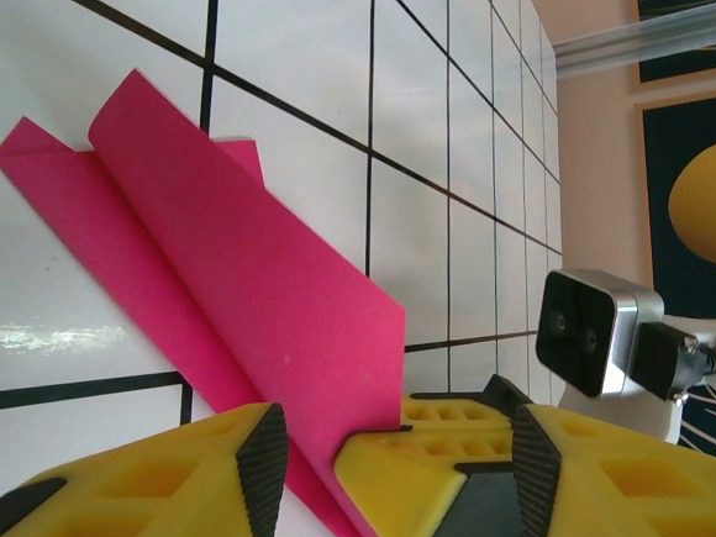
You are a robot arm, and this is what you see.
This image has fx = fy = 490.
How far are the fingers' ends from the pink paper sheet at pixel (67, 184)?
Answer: About 0.10 m
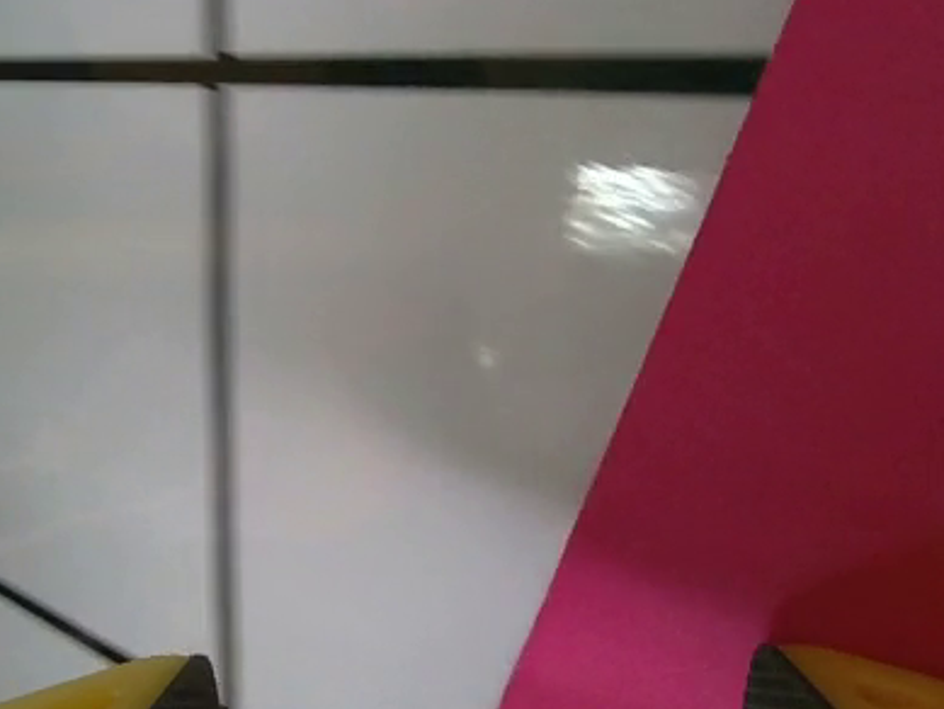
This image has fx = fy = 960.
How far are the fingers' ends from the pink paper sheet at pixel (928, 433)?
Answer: About 0.05 m
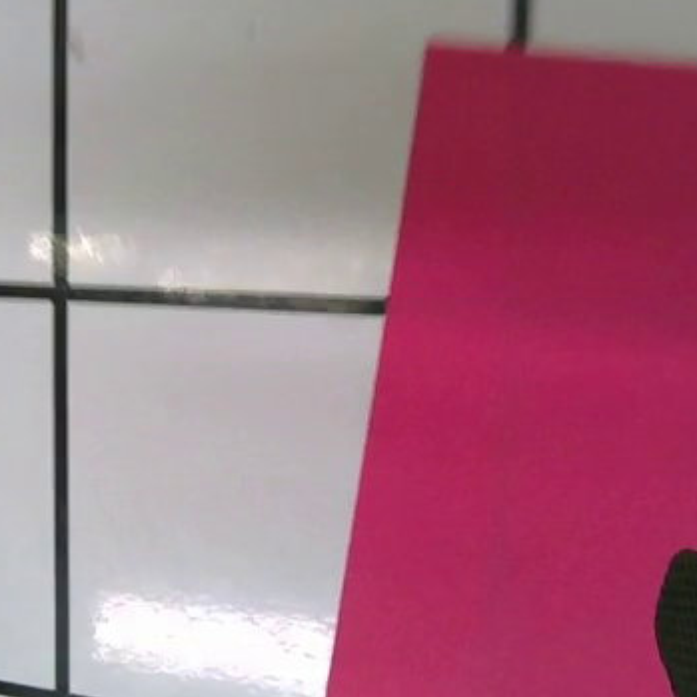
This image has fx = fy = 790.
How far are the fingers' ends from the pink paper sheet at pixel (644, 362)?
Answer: About 0.10 m
